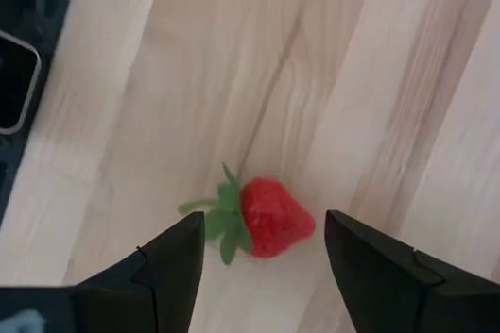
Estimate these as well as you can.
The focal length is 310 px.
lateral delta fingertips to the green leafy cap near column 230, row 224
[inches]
0.5 inches left
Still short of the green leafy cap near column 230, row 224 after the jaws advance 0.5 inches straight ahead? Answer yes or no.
yes
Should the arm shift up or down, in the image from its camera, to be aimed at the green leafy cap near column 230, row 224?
down
